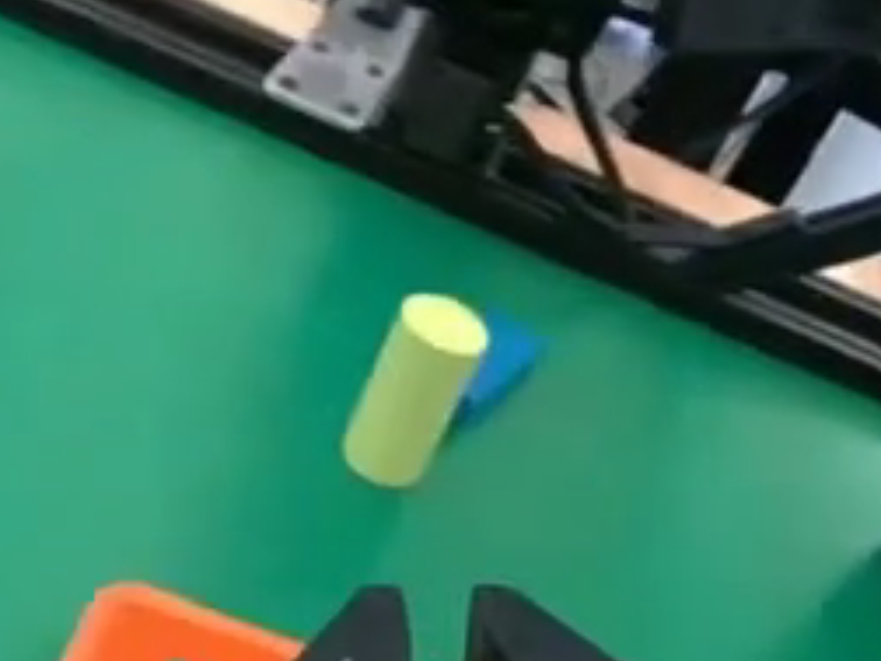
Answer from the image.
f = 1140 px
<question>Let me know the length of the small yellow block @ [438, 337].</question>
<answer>6.6 cm</answer>
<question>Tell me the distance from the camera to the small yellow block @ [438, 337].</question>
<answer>33.8 cm</answer>
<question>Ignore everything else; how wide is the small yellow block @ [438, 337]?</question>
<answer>2.8 cm</answer>
